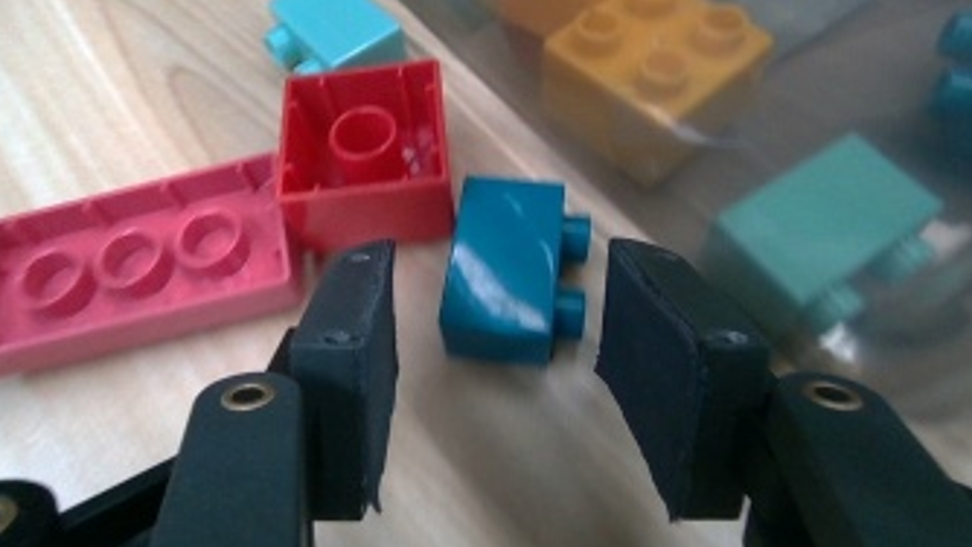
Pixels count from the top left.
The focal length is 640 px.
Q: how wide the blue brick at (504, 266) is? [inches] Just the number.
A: 0.8
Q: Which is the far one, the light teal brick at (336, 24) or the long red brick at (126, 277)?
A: light teal brick
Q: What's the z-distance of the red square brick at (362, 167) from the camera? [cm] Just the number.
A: 11.9
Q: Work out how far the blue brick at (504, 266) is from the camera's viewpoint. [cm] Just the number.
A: 11.0
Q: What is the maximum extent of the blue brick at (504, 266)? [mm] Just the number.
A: 34
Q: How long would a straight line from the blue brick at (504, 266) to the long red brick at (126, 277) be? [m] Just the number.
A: 0.075
